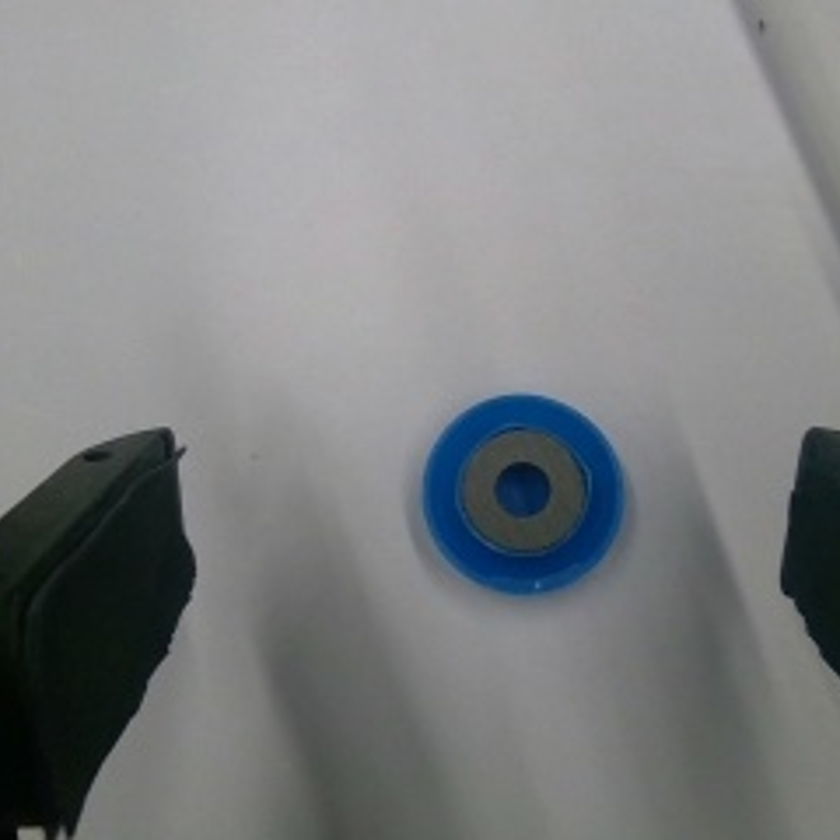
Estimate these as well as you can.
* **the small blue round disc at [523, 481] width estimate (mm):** 28
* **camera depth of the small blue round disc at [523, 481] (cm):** 11
